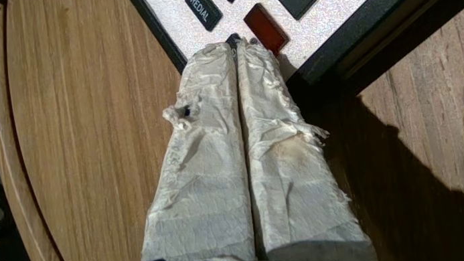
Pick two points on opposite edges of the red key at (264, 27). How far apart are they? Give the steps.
Physical size ~ 1.6 cm
Endpoints: (250, 10), (282, 48)
Size in the image = sqrt((282 - 250)**2 + (48 - 10)**2) = 50 px
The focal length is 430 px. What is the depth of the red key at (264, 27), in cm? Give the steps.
Distance from the camera = focal length * physical size / size in the image = 430 * 1.6 / 50 = 13.8 cm
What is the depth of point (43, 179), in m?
0.26
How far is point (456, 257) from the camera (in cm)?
13.6
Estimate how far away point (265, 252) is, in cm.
7.2
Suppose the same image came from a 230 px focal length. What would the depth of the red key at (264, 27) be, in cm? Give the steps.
Distance from the camera = focal length * physical size / size in the image = 230 * 1.6 / 50 = 7.4 cm
